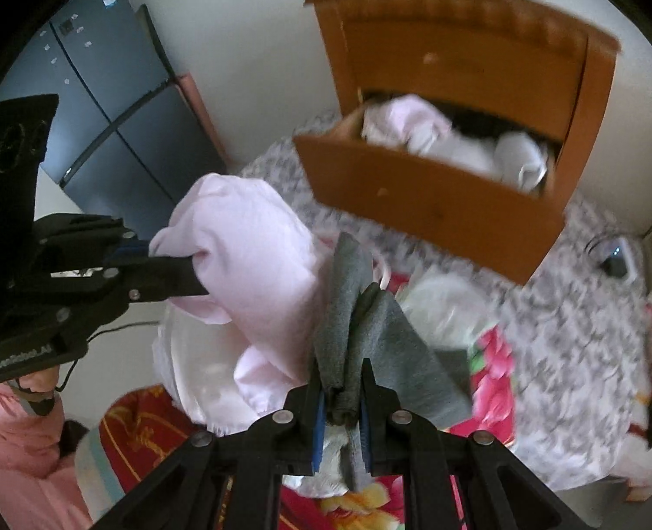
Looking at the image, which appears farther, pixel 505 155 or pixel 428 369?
pixel 505 155

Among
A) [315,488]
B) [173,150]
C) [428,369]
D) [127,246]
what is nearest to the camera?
[127,246]

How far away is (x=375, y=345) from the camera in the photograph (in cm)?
12.7

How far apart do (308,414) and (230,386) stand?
0.355 feet

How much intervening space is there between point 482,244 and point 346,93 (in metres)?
0.381

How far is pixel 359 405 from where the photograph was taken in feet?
0.308

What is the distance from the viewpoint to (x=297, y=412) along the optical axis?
85mm

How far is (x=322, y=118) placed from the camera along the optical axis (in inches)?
37.20

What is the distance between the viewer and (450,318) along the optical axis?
0.194 metres

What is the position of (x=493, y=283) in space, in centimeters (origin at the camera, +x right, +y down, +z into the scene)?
(31.6, 2.8, 43.9)

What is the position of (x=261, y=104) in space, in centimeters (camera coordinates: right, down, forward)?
(-32.9, -82.6, 116.7)

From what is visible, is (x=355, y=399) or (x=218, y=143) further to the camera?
(x=218, y=143)

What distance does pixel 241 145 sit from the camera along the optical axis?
1.587 m

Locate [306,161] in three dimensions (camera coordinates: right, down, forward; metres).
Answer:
(-0.031, -0.163, 0.401)

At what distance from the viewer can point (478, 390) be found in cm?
18.3

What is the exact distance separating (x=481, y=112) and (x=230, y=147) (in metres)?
1.702

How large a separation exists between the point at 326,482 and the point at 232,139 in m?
1.846

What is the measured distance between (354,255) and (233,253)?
0.201 ft

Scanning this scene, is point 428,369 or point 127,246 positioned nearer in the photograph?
point 127,246

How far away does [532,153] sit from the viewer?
0.280m

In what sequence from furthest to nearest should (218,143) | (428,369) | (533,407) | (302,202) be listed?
1. (218,143)
2. (302,202)
3. (533,407)
4. (428,369)

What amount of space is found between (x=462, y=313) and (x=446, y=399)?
87mm

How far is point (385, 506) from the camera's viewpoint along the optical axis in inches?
5.89
